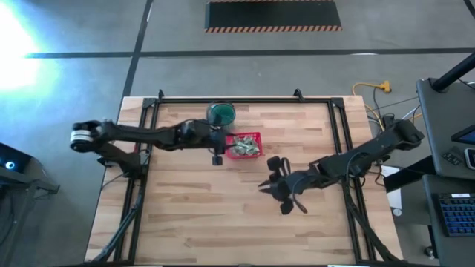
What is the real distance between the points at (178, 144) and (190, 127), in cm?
7.6
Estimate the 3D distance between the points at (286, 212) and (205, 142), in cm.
35.4
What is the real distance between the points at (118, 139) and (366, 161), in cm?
83.5
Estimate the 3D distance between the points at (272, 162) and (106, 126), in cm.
50.6
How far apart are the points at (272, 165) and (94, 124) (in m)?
0.56
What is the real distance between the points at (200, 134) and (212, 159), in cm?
16.8
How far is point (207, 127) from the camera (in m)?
0.75
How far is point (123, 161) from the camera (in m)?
0.85
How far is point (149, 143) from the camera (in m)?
0.75
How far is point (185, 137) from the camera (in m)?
0.76
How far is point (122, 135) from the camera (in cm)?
68.8
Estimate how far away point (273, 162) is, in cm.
76.0
